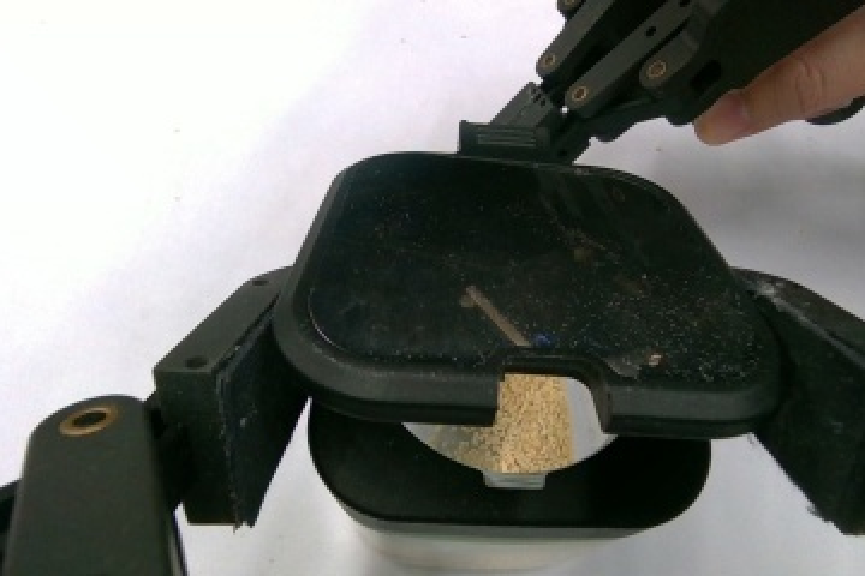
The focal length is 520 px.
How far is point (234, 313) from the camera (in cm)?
8.2
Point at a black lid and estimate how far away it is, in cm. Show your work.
Location: (488, 270)
Edges: (288, 280), (751, 306)
Apparent size = sqrt((751 - 288)^2 + (306 - 280)^2) = 464 px
Physical size ≈ 7.2 cm
Distance from the camera = focal length * physical size / apparent size = 520 * 7.2 / 464 = 8.1 cm
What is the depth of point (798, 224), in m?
0.237
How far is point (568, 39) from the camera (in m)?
0.163
